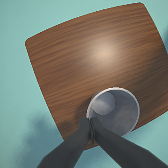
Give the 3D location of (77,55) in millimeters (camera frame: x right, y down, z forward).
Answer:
(-15, -65, 264)

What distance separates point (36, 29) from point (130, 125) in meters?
0.296

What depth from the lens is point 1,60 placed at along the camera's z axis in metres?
0.260

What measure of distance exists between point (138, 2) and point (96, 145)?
1.347ft

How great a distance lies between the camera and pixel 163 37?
0.266 m

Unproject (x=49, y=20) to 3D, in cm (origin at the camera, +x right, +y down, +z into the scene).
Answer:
(-8.6, -16.0, 25.9)

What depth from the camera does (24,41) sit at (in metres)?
0.260

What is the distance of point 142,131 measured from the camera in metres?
0.277

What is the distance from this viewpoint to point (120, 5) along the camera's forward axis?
0.260 meters

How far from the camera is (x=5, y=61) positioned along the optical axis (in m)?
0.261

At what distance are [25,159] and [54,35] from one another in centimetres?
35.5

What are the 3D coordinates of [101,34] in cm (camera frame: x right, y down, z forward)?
(4.3, -11.7, 26.3)

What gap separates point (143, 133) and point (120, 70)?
0.613ft

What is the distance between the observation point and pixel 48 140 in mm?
272

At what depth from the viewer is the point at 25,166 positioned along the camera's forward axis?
276 mm

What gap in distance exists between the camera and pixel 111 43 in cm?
26.4
